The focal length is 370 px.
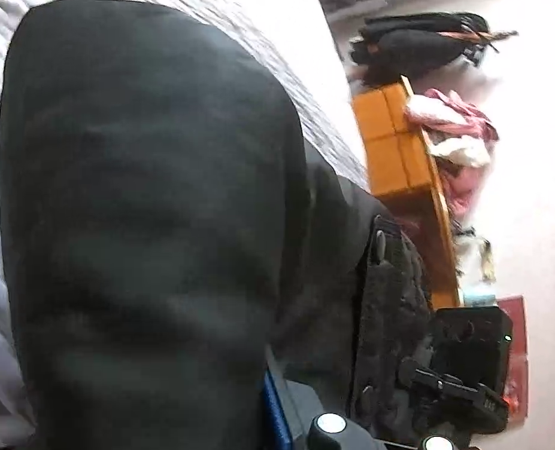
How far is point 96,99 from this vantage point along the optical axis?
0.060m

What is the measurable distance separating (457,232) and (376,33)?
4.913ft

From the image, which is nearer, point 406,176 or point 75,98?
point 75,98

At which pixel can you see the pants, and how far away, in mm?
[151,213], 58 mm

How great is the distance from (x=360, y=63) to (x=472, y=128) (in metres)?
0.983

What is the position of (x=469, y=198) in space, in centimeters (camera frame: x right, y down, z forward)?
(135.8, -20.8, 232.5)

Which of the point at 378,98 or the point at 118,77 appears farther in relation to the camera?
the point at 378,98

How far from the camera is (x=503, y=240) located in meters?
2.188

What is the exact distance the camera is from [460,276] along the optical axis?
226.2 cm

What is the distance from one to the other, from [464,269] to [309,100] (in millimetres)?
2097

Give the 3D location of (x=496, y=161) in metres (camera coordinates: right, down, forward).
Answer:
(1.634, -0.489, 2.334)

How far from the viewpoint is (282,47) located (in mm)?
605

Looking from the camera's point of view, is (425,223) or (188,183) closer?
(188,183)

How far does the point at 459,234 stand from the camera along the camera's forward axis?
7.688 ft

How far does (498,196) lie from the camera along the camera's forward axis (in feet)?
7.458

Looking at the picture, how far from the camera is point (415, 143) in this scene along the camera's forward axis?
215.3 centimetres

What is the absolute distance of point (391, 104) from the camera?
7.529 feet

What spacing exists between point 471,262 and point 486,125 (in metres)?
0.956
